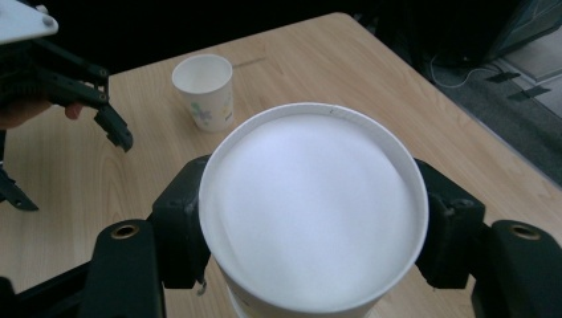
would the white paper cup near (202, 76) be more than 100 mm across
No
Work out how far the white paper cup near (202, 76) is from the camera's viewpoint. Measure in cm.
37.4
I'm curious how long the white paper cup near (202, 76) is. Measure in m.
0.095
